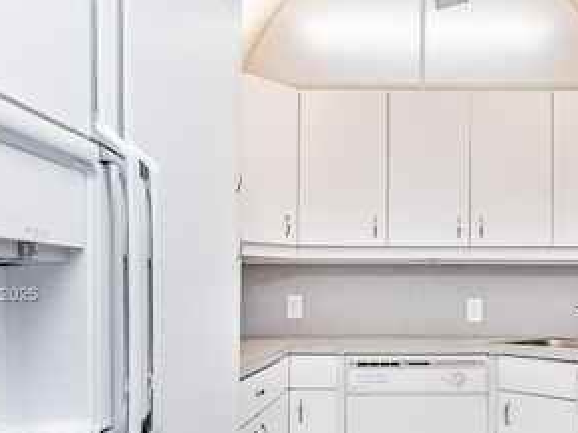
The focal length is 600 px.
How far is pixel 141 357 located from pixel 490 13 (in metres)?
2.84

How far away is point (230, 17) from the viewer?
4.58 feet

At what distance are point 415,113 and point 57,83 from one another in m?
2.36

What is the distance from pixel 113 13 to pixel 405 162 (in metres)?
2.18

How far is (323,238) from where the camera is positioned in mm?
2942

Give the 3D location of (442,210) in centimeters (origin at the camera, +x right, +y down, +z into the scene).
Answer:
(75, -3, 284)

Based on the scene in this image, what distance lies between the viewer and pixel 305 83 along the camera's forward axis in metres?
3.22

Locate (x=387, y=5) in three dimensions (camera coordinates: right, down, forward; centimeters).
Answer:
(53, -107, 318)

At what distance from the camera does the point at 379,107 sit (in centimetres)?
296

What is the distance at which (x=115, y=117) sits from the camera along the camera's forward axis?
2.84ft

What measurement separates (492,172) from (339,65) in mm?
972

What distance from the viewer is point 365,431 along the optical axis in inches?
98.2

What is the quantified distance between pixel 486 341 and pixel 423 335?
35cm

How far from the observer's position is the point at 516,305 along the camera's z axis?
2.95m

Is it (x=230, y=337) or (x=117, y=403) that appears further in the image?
(x=230, y=337)

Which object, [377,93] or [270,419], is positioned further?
[377,93]

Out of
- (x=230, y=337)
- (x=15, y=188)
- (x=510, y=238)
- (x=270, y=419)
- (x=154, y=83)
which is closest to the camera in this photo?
(x=15, y=188)

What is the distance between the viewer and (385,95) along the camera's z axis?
117 inches

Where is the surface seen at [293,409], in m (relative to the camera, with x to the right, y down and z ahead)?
(0.02, 0.84, 2.57)

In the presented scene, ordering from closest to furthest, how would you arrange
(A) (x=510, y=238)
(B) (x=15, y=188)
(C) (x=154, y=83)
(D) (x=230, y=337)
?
(B) (x=15, y=188) → (C) (x=154, y=83) → (D) (x=230, y=337) → (A) (x=510, y=238)

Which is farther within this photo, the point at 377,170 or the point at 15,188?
the point at 377,170

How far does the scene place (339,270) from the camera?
319cm

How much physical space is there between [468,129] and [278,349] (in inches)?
54.7
